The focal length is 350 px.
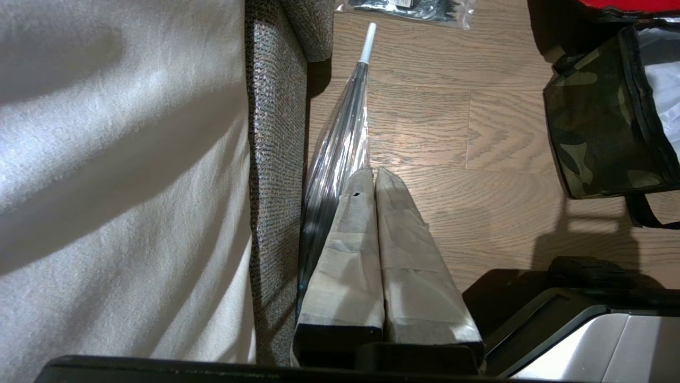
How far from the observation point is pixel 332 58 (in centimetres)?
58.4

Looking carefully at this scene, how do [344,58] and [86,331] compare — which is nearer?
[86,331]

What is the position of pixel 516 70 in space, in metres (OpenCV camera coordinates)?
(0.294, -0.212, 0.571)

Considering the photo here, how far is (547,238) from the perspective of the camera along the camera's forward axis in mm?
580

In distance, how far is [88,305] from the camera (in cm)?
11.0

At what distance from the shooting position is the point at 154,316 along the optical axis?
14.2cm

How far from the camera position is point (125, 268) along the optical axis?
0.125m

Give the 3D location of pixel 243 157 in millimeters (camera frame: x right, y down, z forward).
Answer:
(-67, -28, 239)

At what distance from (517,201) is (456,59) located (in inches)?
10.19

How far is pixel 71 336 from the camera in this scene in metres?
0.104

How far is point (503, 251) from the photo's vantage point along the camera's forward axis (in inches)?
23.04

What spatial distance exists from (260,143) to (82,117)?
6.84 inches

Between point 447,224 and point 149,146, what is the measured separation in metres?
0.523

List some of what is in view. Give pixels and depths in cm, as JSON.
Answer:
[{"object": "sofa", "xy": [276, 160], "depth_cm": 31.2}]

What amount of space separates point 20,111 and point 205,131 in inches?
3.82

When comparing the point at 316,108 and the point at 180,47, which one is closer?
the point at 180,47

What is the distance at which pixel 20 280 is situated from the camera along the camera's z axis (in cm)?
9.0

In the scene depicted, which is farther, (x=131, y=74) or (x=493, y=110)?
(x=493, y=110)
